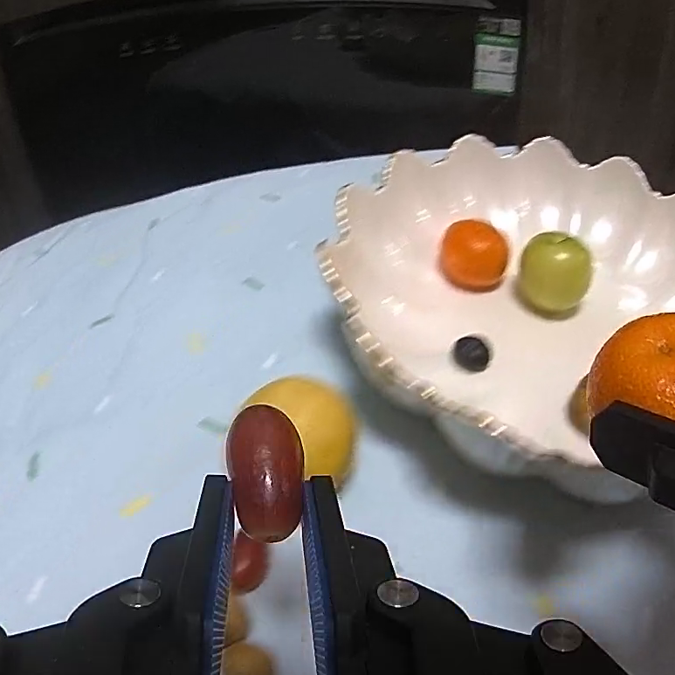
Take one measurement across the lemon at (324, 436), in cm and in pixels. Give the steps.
True size ~ 4.9 cm
Endpoints: (275, 380), (352, 468)
Apparent size = sqrt((352 - 275)**2 + (468 - 380)**2) = 117 px
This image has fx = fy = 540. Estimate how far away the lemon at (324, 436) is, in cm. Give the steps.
Distance from the camera = focal length * true size / apparent size = 540 * 4.9 / 117 = 22.6 cm
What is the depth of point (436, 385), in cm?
26.4
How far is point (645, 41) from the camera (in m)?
0.375
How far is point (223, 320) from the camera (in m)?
0.328
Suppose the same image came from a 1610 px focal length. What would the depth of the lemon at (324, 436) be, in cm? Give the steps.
Distance from the camera = focal length * true size / apparent size = 1610 * 4.9 / 117 = 67.4 cm
